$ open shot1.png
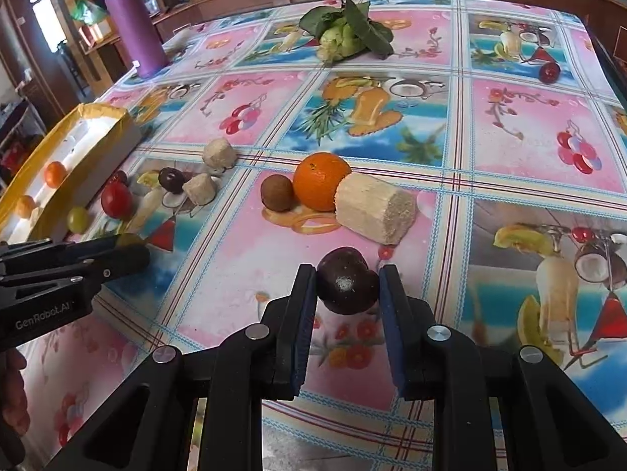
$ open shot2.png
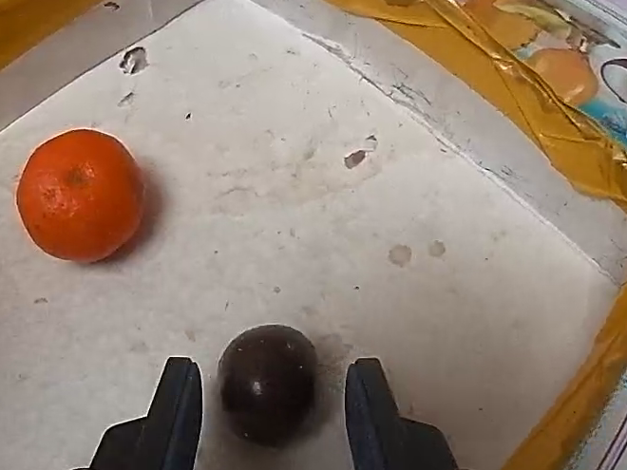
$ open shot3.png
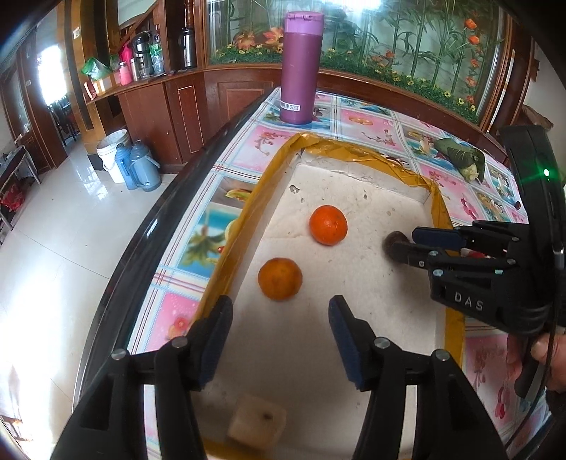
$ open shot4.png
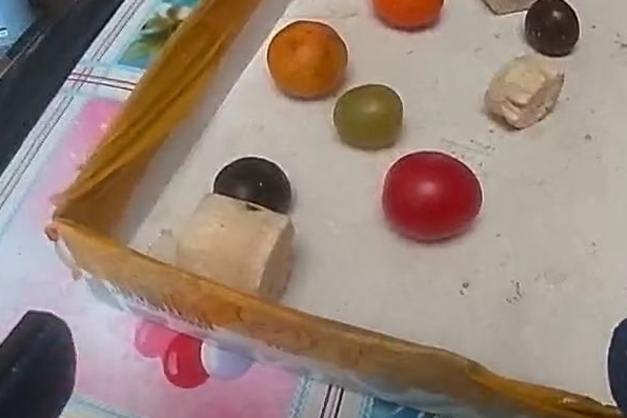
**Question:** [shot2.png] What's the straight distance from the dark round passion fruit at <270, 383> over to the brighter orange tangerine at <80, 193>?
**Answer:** around 67 mm

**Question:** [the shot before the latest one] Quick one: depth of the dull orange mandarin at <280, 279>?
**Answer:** around 146 mm

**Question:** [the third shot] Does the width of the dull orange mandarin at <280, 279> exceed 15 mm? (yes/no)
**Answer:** yes

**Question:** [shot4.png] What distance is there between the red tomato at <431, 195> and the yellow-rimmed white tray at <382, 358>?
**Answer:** around 68 mm

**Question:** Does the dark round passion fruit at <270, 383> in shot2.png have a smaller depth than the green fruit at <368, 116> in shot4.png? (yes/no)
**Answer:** yes

